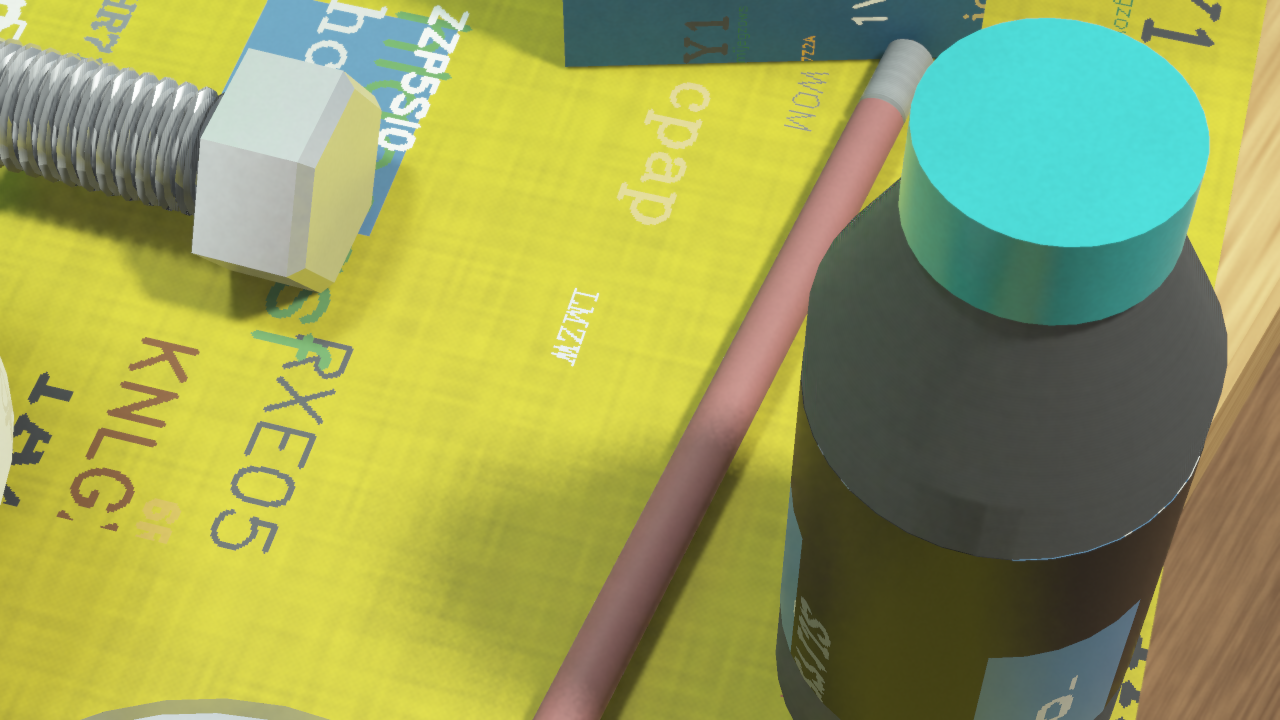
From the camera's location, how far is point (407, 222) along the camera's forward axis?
1.263ft

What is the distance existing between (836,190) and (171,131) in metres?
0.100

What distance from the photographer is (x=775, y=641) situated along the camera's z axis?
343mm

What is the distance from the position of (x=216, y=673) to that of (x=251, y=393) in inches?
1.82

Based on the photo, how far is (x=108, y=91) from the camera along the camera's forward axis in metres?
0.367

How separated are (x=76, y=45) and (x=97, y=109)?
1.71 inches

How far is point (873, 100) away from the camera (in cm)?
38.9

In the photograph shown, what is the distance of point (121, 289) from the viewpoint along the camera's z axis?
1.239 feet

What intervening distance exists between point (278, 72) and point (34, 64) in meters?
0.039

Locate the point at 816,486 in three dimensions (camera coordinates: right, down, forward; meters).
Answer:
(0.020, 0.015, 0.288)

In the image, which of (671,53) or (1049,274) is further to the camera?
(671,53)

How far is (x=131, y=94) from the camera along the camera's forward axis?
36.7 centimetres

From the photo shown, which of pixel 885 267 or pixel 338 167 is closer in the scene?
pixel 885 267

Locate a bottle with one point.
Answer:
(1003, 391)

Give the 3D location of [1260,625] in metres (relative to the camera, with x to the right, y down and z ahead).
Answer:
(0.263, 0.113, 1.054)

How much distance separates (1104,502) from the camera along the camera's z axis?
0.266 metres

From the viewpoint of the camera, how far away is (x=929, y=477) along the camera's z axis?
26.6 centimetres

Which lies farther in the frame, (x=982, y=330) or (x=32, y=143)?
(x=32, y=143)
